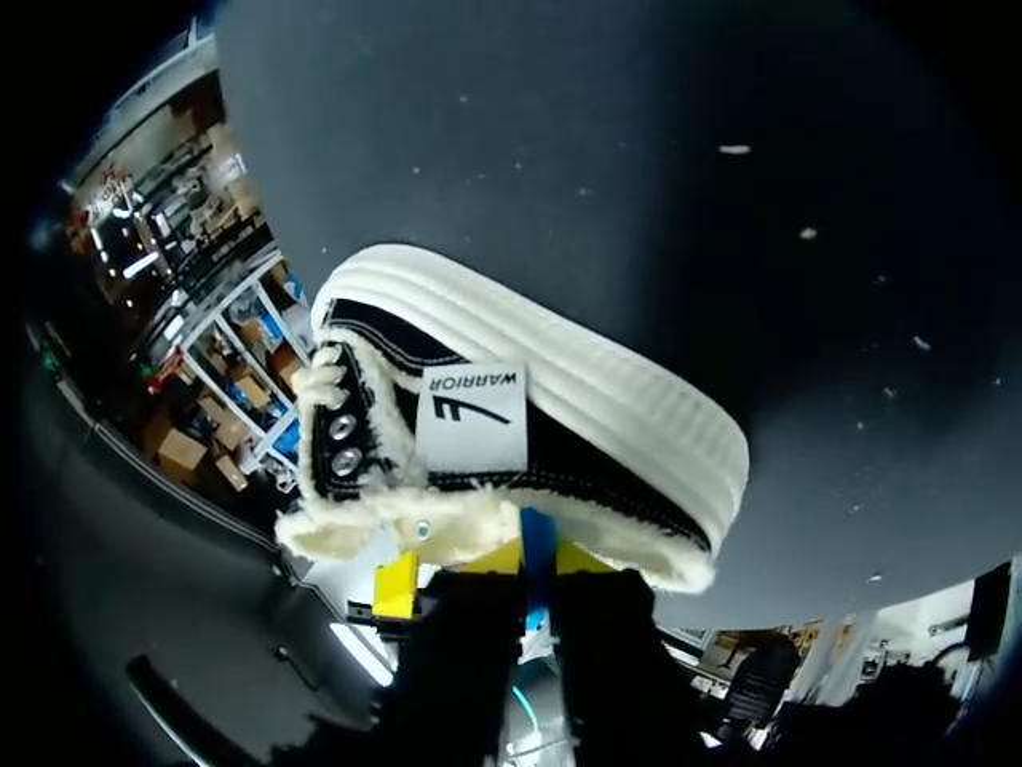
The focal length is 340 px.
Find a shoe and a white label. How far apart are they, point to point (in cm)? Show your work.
Shoe: at (636, 467), depth ≈ 9.0 cm
White label: at (470, 419), depth ≈ 10.0 cm
Offset across the image ≈ 5.0 cm
Depth offset = 10.0 - 9.0 = 1.0 cm
Total distance = √(offset across the image² + depth offset²) = √(5.0² + 1.0²) = 5.1 cm
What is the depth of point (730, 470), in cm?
9.1
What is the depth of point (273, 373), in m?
2.165
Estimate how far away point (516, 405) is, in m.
0.100
